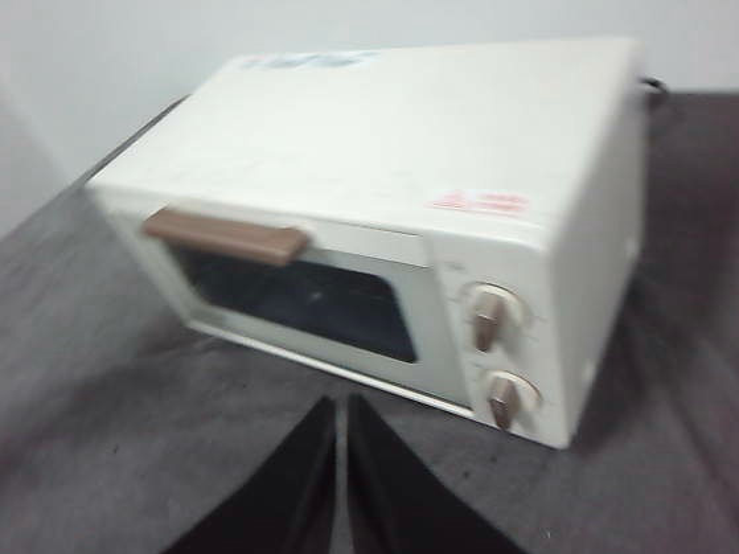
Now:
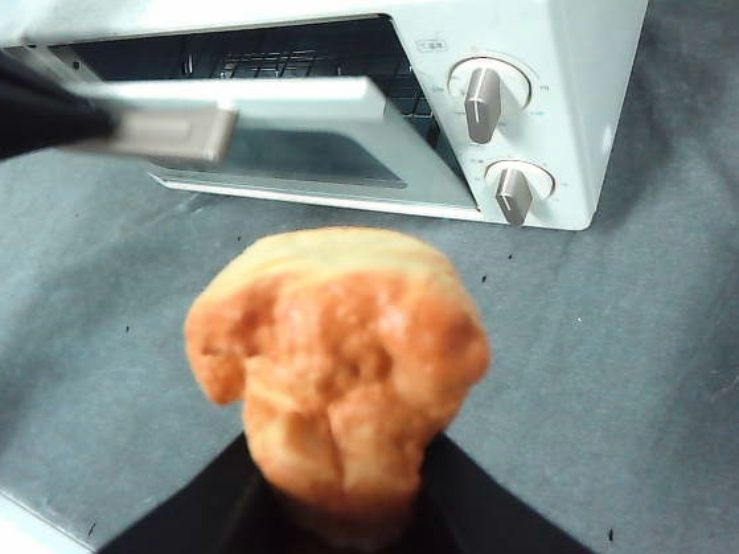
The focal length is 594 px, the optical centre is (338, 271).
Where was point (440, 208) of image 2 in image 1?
[437, 399]
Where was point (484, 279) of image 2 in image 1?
[466, 475]
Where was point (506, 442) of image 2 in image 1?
out of view
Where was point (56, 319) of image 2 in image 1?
[48, 426]
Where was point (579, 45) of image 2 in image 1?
[571, 293]
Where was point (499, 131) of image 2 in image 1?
[497, 344]
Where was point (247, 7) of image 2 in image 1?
[315, 205]
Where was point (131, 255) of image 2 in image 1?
[138, 380]
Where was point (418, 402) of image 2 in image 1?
moved
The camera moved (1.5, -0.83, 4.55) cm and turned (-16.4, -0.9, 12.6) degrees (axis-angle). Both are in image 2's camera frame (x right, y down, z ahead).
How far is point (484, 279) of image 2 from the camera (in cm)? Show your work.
Same point in image 1: (466, 475)
Lens distortion: small
With the camera's turn undone = (466, 475) rotated by (16.4, 0.9, -12.6) degrees = (491, 267)
Shift in y = 267 - 279 = -12 px
Pixels from centre = 267 - 271 = -4 px
Depth = (focal length * move down - pixels from centre * move ahead) / shift = (594 * (-0.83) - (-4) * 4.55) / (-12) = (-493.02 - (-18.2)) / (-12) = -474.82 / (-12) = 39.6 cm
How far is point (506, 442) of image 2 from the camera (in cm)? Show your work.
Same point in image 1: out of view, so can't triangulate
Depth by eye: about 34.3 cm
